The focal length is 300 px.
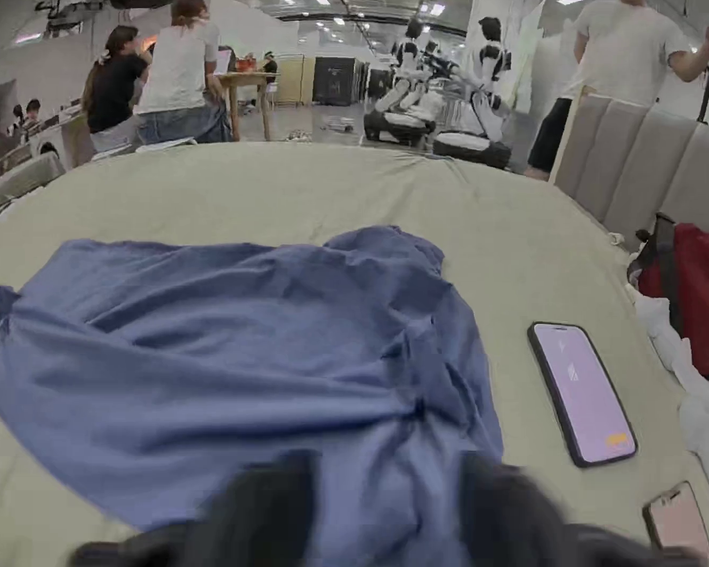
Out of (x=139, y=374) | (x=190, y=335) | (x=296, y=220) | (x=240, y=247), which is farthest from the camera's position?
(x=296, y=220)

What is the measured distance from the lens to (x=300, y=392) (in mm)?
191

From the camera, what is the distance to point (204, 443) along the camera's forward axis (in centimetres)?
16.5

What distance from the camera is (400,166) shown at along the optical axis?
72.0 centimetres

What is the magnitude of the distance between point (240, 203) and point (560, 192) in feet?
2.795

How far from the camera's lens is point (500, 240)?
0.435 m

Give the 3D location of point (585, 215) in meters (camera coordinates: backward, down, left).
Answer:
(-0.620, -0.198, -0.584)

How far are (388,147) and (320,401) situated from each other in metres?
3.374

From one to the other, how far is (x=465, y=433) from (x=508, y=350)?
0.117 metres

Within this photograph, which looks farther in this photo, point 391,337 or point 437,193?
point 437,193

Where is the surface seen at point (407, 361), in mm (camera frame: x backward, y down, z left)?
(-204, 54, -37)

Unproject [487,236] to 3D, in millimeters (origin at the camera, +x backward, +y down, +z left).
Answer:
(-438, -77, -204)

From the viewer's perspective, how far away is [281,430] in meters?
0.172

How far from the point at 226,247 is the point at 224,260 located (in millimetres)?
20

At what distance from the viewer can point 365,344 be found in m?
0.238

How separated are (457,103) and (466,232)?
3454 millimetres

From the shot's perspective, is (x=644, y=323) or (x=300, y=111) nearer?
(x=644, y=323)

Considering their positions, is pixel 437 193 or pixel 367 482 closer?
pixel 367 482

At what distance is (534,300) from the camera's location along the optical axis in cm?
31.6

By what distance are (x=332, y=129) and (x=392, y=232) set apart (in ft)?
13.519

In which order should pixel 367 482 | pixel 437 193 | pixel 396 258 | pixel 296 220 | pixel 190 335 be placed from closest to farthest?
pixel 367 482 → pixel 190 335 → pixel 396 258 → pixel 296 220 → pixel 437 193

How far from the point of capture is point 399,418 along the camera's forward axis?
17.5cm

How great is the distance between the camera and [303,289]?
0.285m
